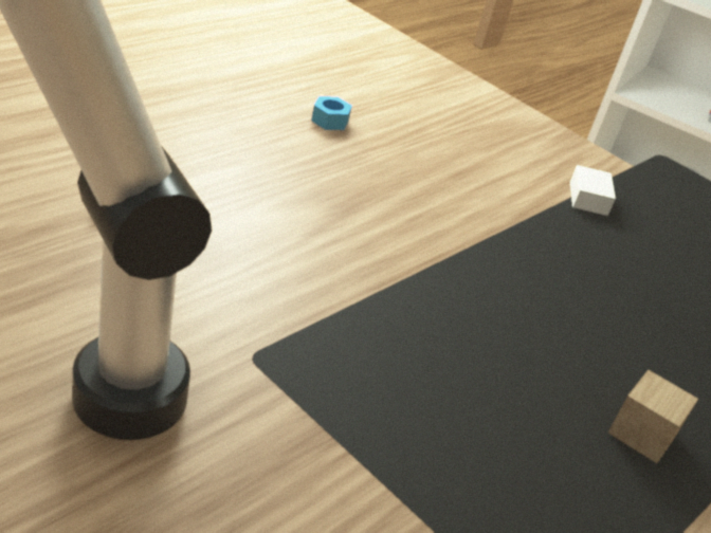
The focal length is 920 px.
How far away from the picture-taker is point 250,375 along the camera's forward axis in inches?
26.69

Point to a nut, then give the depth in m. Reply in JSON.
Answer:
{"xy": [331, 113], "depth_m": 0.983}

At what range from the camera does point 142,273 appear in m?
0.524

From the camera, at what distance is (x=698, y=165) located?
2393 mm

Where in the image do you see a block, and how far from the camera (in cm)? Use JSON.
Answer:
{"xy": [652, 416], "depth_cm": 67.8}

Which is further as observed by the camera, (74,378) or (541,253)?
(541,253)

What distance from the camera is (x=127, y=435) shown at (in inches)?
23.60

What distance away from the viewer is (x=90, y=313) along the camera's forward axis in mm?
696

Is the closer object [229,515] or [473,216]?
[229,515]

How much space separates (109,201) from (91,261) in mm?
256

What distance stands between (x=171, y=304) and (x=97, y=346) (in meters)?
0.080

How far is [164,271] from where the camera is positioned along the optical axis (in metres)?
0.532

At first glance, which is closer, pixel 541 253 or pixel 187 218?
pixel 187 218

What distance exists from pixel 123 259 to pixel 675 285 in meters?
0.576

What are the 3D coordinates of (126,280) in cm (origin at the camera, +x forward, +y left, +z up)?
(54.2, 13.7, -0.9)

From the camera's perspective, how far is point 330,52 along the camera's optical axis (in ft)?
3.791

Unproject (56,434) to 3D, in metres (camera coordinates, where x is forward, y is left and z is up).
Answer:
(0.599, 0.198, -0.111)

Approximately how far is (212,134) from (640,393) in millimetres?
495

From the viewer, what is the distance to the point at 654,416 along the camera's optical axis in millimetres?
677
